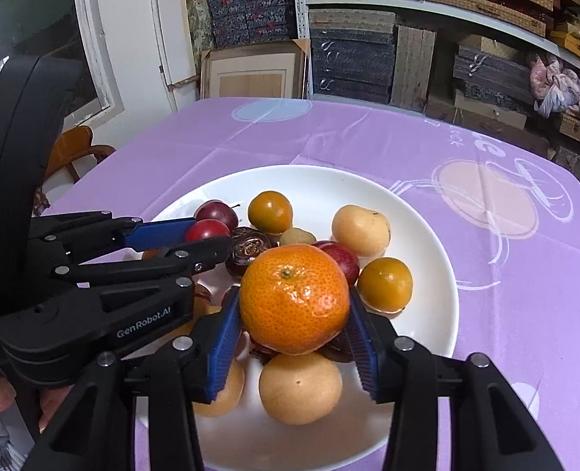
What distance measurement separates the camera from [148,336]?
3.33 inches

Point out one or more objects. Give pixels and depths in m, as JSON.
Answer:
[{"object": "orange tangerine", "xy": [294, 297], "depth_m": 0.094}]

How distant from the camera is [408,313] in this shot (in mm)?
169

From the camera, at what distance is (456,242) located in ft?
0.734

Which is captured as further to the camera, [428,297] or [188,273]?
[428,297]

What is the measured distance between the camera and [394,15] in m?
0.756

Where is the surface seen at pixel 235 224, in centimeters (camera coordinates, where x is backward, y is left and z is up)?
(-22.1, 4.6, 0.9)

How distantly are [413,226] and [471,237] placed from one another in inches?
3.58

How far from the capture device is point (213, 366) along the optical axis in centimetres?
6.9

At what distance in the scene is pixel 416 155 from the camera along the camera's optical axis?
1.100 ft

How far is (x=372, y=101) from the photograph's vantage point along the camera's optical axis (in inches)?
43.13

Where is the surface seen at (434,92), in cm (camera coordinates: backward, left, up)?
(-96.7, -67.5, 66.5)

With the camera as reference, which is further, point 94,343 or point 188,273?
point 188,273

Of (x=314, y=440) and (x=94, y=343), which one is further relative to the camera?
(x=314, y=440)

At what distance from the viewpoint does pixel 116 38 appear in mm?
792

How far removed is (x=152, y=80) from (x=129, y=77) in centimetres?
14.2

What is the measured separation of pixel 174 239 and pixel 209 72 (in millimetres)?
1444

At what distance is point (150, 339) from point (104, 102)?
1462mm
